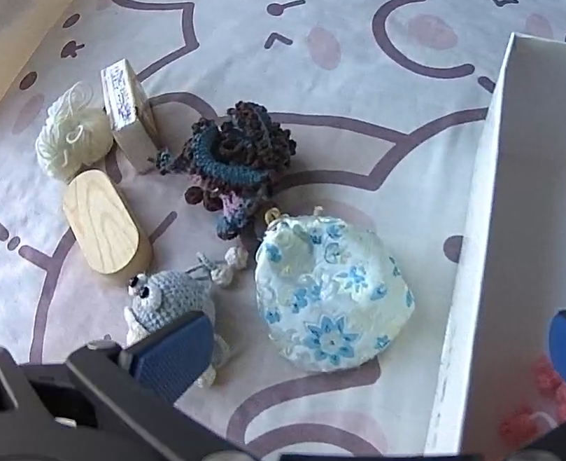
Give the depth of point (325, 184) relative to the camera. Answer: 36.4 centimetres
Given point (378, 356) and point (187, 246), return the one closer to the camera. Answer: point (378, 356)
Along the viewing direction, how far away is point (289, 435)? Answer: 29.5 centimetres
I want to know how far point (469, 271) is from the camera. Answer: 24.3 centimetres
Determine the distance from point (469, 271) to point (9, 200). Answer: 37.7 centimetres
